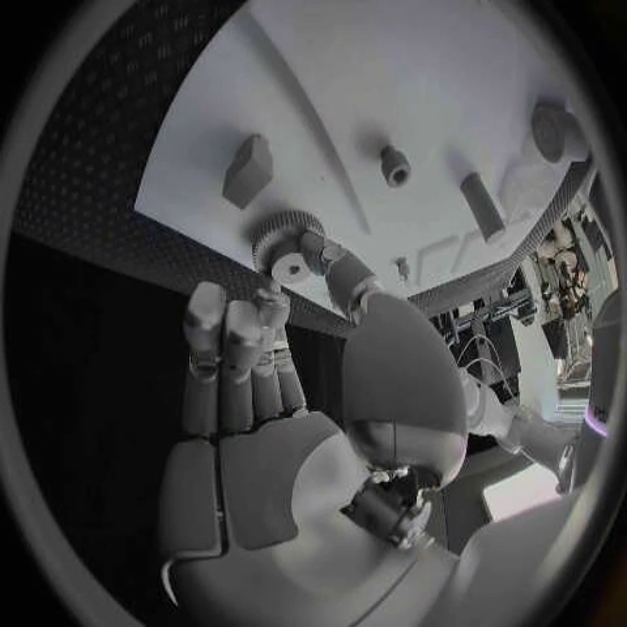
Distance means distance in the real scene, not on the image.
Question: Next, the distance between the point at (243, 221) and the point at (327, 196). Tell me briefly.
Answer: Looks like 0.060m.

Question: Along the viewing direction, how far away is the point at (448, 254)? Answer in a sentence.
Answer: Its depth is about 0.179m.

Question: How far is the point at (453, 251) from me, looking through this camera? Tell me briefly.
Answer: Around 0.175m.

